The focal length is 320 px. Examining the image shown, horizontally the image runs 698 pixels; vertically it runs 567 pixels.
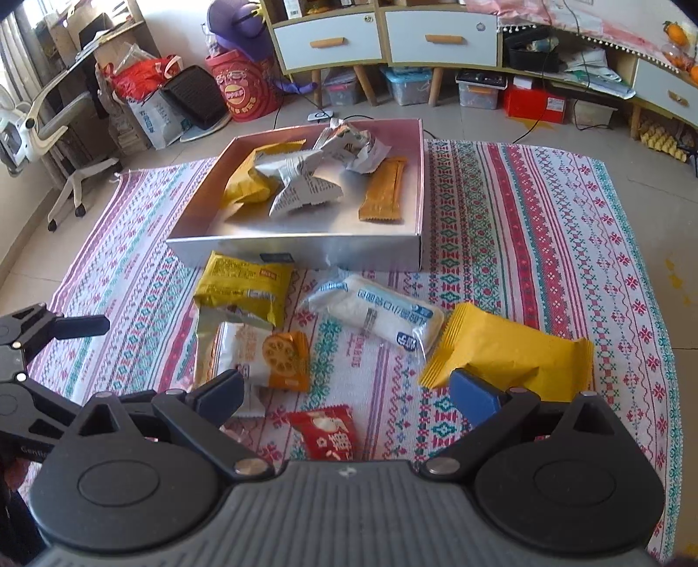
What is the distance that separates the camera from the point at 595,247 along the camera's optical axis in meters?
0.25

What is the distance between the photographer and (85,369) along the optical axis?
0.939ft

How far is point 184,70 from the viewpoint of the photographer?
1.13 metres

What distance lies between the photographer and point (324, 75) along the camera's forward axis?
1.05m

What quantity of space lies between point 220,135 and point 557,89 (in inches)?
54.07

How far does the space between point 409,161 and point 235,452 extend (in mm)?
369

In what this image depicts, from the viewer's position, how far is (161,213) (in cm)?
40.8

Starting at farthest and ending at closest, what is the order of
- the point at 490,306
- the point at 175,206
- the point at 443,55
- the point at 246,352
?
the point at 443,55 → the point at 175,206 → the point at 490,306 → the point at 246,352

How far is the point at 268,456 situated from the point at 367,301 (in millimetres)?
136

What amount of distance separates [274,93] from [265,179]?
1166mm

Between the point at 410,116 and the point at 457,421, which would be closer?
the point at 457,421

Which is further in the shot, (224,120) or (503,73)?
(224,120)

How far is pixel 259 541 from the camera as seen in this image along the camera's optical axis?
0.04 metres

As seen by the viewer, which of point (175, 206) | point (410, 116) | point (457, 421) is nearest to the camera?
point (457, 421)

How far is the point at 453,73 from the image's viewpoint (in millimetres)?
950

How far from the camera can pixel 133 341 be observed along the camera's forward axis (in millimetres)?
296

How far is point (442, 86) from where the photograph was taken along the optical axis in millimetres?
1026

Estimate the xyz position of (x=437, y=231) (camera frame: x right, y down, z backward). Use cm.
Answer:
(8.6, -6.2, -29.6)

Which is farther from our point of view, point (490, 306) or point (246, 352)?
point (490, 306)

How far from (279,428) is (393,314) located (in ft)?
0.39

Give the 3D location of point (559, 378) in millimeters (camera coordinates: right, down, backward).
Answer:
(129, 50, -162)

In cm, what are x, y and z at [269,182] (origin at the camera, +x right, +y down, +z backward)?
(-8.5, -12.6, -33.7)

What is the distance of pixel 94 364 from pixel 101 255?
0.19 m
